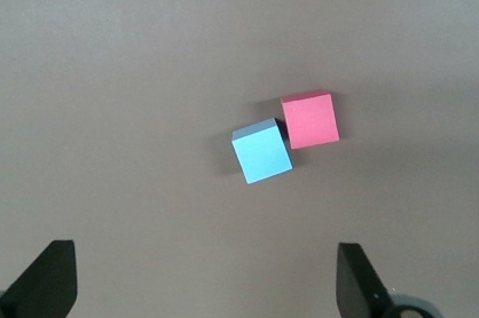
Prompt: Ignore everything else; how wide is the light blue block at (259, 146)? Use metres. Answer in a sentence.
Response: The light blue block at (259, 146) is approximately 0.058m in width.

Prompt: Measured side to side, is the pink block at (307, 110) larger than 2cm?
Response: yes

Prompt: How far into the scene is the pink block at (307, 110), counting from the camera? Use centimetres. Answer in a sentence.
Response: Seen from the camera, the pink block at (307, 110) lies at a depth of 54.5cm.

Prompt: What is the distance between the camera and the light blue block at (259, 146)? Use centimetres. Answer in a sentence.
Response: The light blue block at (259, 146) appears at a camera distance of 55.2cm.

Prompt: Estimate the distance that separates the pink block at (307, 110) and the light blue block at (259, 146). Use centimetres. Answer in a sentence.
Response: distance from the pink block at (307, 110) to the light blue block at (259, 146) is roughly 7.5cm

